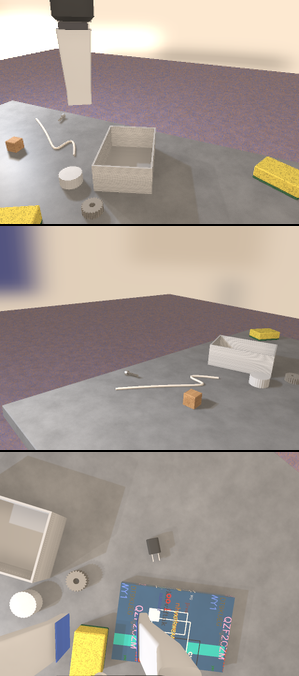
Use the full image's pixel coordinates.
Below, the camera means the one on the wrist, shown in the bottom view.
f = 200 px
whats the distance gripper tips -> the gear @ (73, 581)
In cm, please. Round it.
29cm
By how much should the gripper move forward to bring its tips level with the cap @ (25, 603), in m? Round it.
0.26m
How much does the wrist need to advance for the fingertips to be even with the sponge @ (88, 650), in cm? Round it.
25cm
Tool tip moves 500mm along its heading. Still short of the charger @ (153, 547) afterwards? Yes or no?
no
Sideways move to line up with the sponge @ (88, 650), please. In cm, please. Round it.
8cm to the left
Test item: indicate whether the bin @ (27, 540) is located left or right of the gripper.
left
